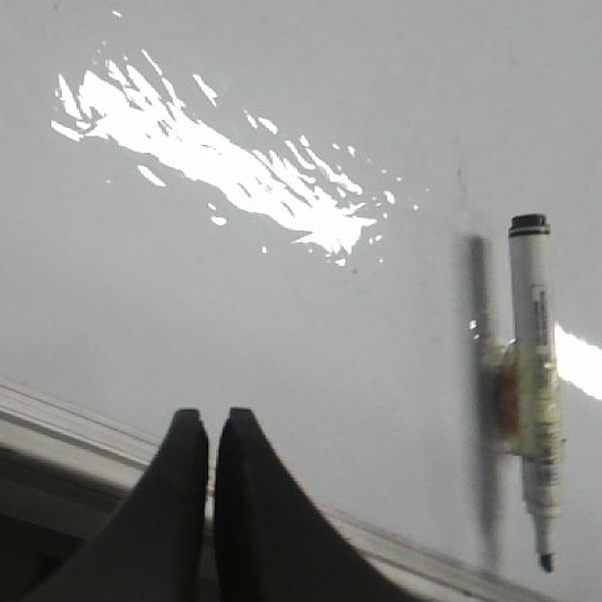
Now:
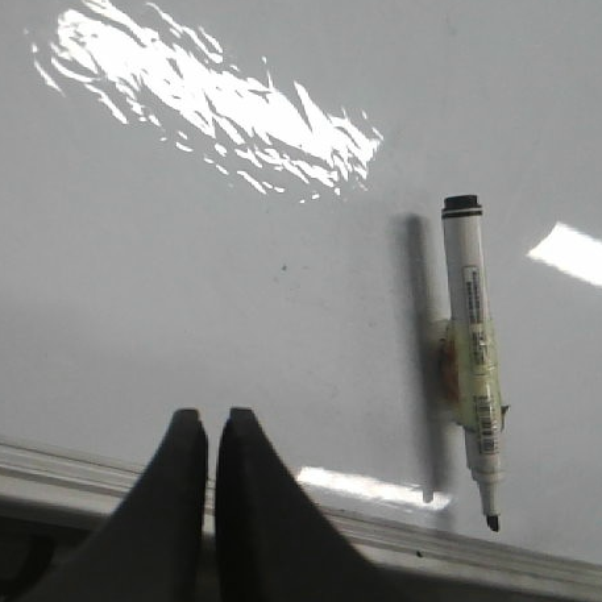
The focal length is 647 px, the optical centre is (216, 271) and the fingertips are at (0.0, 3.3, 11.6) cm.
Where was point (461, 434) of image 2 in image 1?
[517, 466]
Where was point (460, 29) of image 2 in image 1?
[524, 59]
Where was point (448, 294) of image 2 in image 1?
[512, 315]
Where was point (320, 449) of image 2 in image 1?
[378, 466]
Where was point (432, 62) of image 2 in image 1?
[493, 93]
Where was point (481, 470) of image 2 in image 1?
[539, 503]
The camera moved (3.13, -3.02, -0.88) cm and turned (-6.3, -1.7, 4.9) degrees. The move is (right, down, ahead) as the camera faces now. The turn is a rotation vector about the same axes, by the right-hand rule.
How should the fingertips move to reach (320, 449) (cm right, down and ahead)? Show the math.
In image 1: (378, 466)
Lens distortion: small
Without the rotation = (378, 466) rotated by (6.3, 1.7, -4.9) degrees = (407, 377)
Shift in x = 407 - 320 = 87 px
Pixels from centre = 407 - 216 = 191 px
Depth = (focal length * move right - pixels from centre * move ahead) / shift = (647 * 3.13 - 191 * (-0.88)) / 87 = (2025.11 - (-168.08)) / 87 = 2193.19 / 87 = 25.2 cm
Right of the camera = (x - centre x) * depth / focal length = (320 - 216) * 25.2 / 647 = 4.1 cm
Down from the camera = (y - centre y) * depth / focal length = (449 - 271) * 25.2 / 647 = 6.9 cm
Offset = (right, down, depth) - fingertips = (4.1, 6.9, 25.2) - (0.0, 3.3, 11.6) = (4.1, 3.6, 13.6) cm
Between the fingers? no
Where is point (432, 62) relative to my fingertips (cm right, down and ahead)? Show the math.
In image 1: (493, 93)
Lens distortion: small
Without the rotation = (493, 93) rotated by (6.3, 1.7, -4.9) degrees = (507, -15)
Shift in y = -15 - 62 = -77 px
Pixels from centre = -15 - 271 = -286 px
Depth = (focal length * move down - pixels from centre * move ahead) / shift = (647 * (-3.02) - (-286) * (-0.88)) / (-77) = (-1953.94 - 251.68) / (-77) = -2205.62 / (-77) = 28.6 cm
Right of the camera ~ 9.4 cm
Down from the camera ~ -9.1 cm
Offset = (right, down, depth) - fingertips = (9.4, -9.1, 28.6) - (0.0, 3.3, 11.6) = (9.4, -12.4, 17.0) cm
Between the fingers? no
